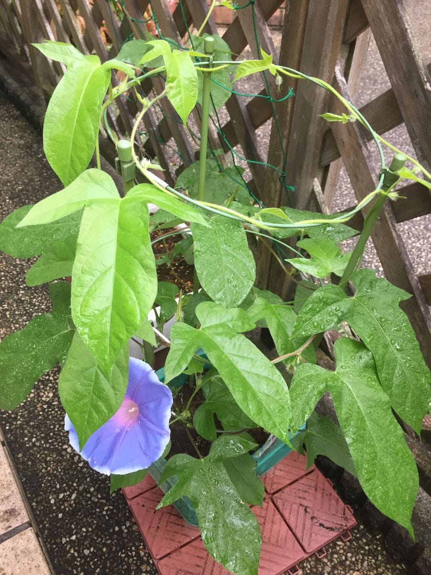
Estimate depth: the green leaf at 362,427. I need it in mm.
509 mm

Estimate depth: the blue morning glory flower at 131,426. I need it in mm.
570 mm

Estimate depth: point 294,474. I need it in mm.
818 mm

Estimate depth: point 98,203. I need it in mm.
402 mm

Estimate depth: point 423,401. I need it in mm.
535 mm

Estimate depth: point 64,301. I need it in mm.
594 mm

